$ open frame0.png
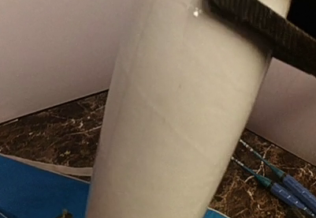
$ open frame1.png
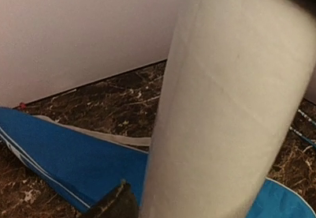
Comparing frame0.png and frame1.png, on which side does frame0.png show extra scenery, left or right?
right

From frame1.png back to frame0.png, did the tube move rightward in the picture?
no

